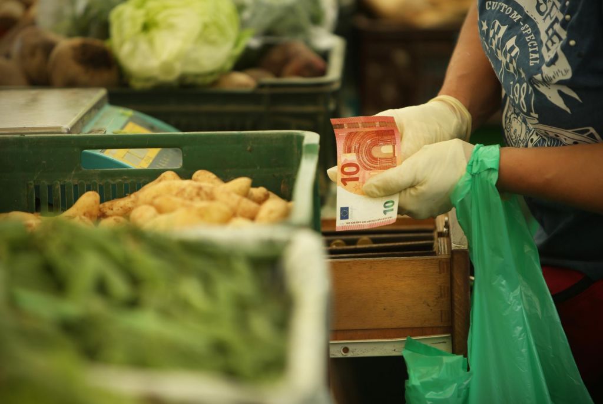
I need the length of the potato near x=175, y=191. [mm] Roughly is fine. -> 79 mm
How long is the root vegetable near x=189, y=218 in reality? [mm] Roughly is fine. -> 84 mm
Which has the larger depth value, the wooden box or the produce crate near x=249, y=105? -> the produce crate
